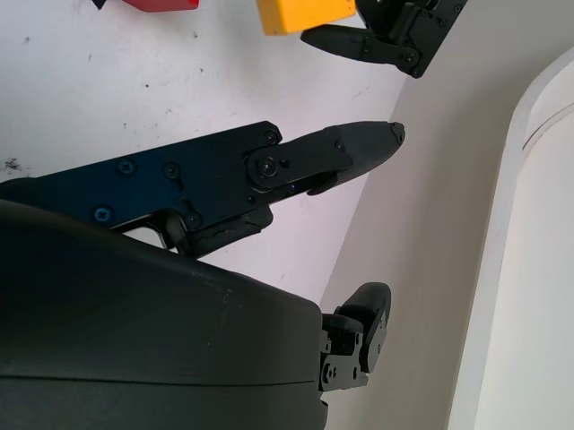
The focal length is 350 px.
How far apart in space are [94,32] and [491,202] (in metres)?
0.772

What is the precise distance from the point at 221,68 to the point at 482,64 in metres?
0.982

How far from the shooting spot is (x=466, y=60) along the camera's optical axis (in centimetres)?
103.8

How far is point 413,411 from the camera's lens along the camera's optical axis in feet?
2.242

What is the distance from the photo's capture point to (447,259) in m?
0.797

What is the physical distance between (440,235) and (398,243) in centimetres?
10.1

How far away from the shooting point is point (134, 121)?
0.255 meters

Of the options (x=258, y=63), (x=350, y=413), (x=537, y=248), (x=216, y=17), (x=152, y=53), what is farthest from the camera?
(x=537, y=248)

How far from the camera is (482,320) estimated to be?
24.52 inches

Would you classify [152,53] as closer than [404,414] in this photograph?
Yes

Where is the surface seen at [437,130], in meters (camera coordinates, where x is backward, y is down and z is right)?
(-0.950, -0.232, 0.386)

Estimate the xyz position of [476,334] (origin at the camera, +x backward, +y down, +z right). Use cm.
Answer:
(-61.3, 20.8, 31.9)

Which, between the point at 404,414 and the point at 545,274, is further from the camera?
the point at 545,274

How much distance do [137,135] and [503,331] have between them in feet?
2.583

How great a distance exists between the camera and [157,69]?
10.38 inches

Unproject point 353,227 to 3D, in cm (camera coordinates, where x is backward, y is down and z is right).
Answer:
(-84.3, 2.8, 14.1)

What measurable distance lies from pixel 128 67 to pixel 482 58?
3.604 ft

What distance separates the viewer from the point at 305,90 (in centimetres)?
48.6

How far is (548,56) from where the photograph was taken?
100.0 cm

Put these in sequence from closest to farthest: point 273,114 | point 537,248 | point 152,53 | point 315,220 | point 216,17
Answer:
point 152,53 < point 216,17 < point 273,114 < point 315,220 < point 537,248

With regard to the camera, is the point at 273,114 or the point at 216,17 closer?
the point at 216,17

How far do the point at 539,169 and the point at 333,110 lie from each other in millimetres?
680

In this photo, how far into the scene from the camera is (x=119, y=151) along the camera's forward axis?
250 millimetres
